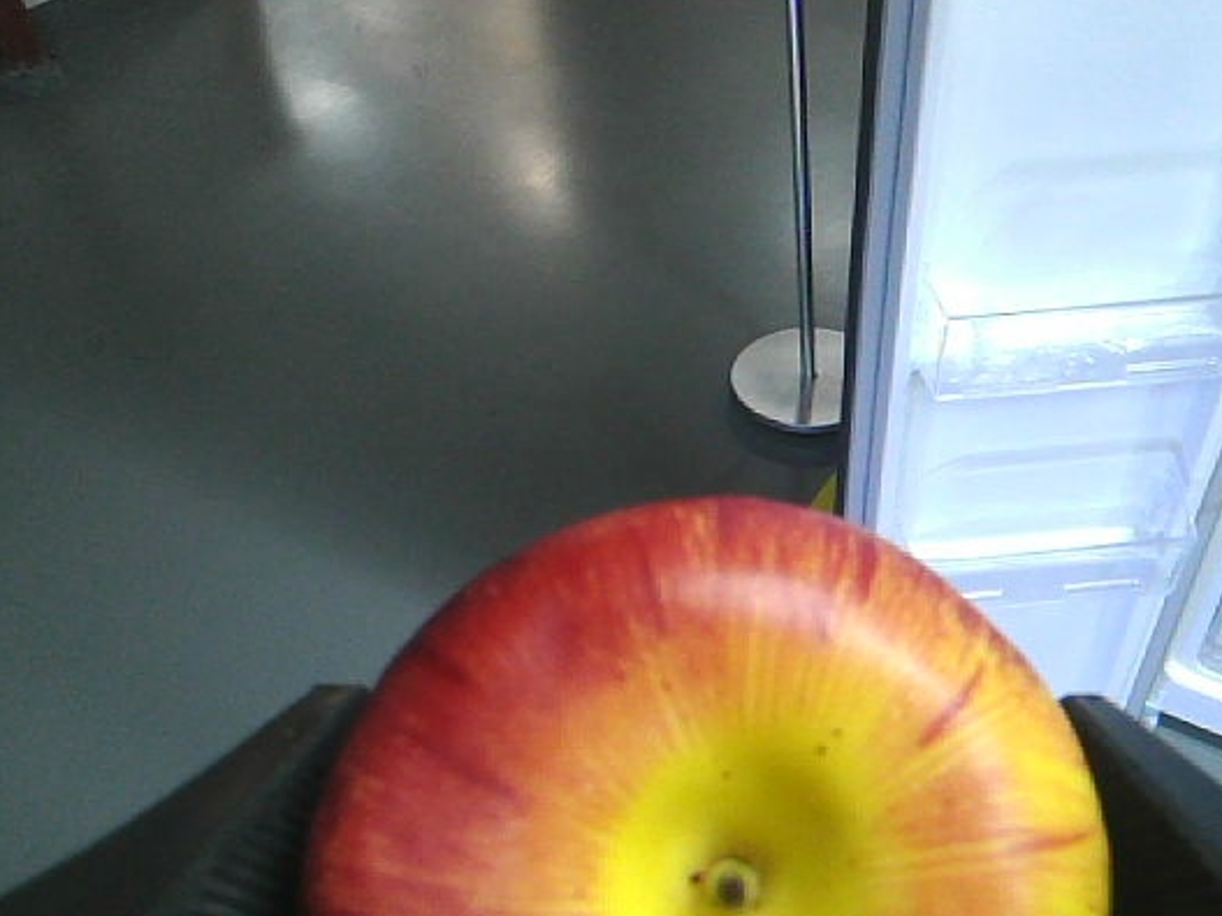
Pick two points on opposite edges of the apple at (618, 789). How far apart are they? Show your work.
Physical size ≈ 6.5 cm
Endpoints: (328, 789), (1093, 789)
Size in the image = 1093 - 328 = 765 px
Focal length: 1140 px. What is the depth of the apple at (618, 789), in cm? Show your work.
Depth = focal length · physical size / size in the image = 1140 · 6.5 / 765 = 9.7 cm
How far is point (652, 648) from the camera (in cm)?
9.5
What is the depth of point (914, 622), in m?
0.10
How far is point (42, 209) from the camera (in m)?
2.56
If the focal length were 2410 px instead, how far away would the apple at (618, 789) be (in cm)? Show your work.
Depth = focal length · physical size / size in the image = 2410 · 6.5 / 765 = 20.5 cm
